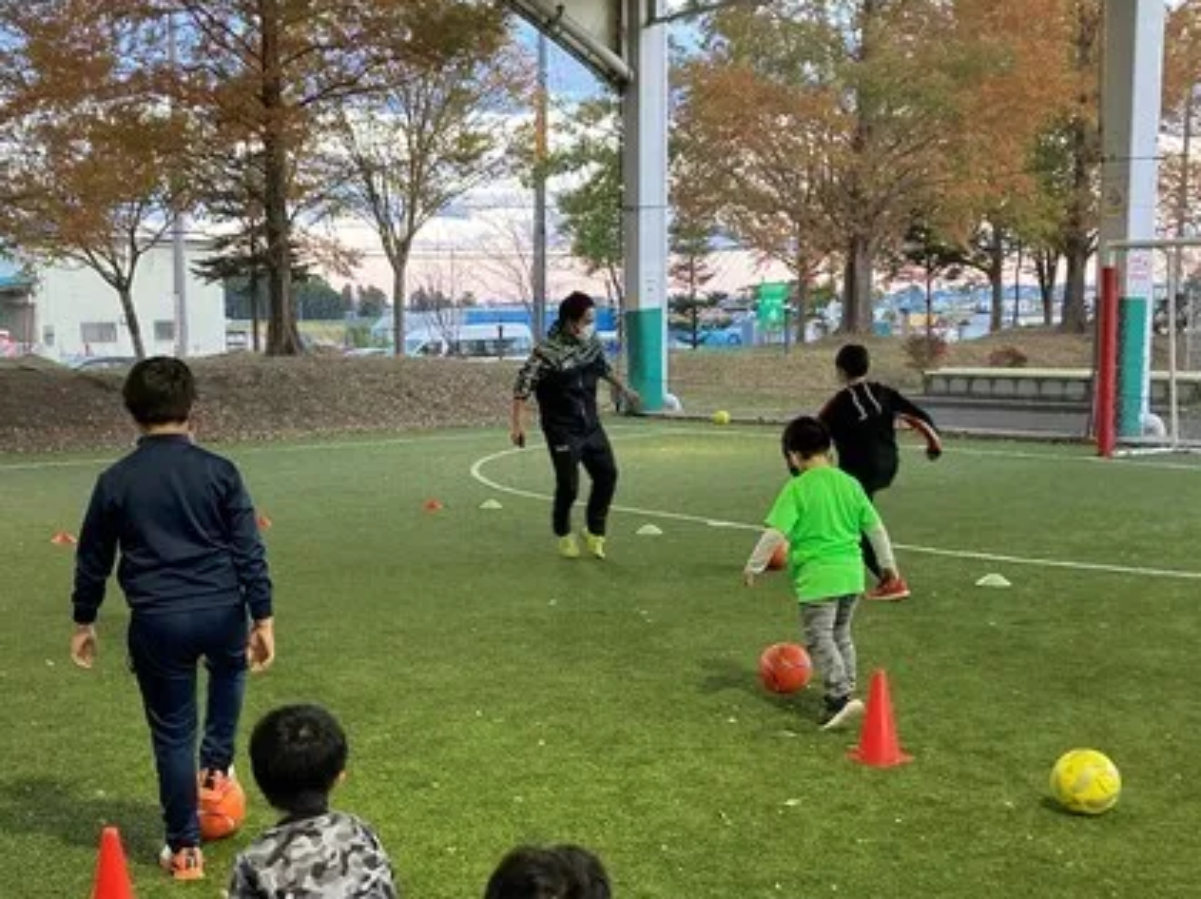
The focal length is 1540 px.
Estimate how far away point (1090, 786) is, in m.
5.555
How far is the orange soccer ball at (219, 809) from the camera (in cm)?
543.0
